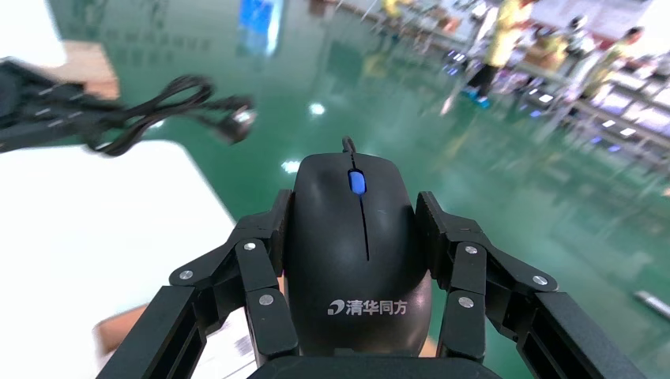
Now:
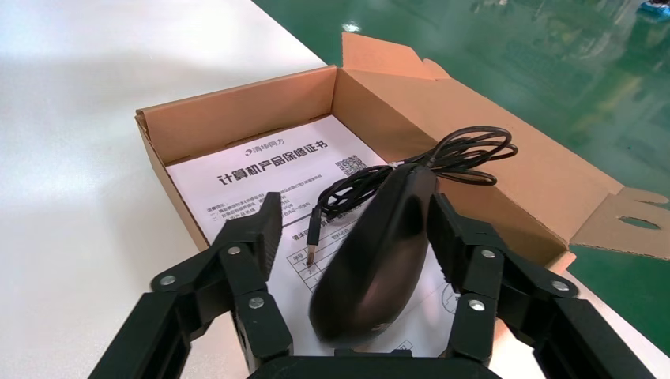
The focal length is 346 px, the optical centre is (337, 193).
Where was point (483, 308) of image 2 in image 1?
on the gripper
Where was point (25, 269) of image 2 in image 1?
out of view
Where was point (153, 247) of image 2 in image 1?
out of view
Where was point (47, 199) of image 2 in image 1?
out of view
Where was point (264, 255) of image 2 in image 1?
on the gripper
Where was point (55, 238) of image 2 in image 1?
out of view
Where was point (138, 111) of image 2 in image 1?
hidden
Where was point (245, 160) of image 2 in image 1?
hidden
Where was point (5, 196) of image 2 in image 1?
out of view
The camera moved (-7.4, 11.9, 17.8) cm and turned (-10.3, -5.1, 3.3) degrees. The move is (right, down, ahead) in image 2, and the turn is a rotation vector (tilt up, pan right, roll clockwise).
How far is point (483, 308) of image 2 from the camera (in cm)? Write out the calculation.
Same point in image 1: it moves with the camera, so can't triangulate
Estimated depth ≈ 8.8 cm
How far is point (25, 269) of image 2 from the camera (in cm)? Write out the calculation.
Same point in image 1: out of view, so can't triangulate
Estimated depth ≈ 19.3 cm
